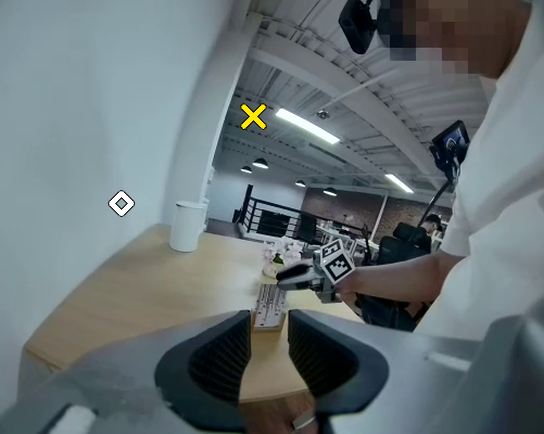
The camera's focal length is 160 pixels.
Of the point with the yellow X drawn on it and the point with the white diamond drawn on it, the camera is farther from the point with the yellow X drawn on it.
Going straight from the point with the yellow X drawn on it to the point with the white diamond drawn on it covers 10.8 feet.
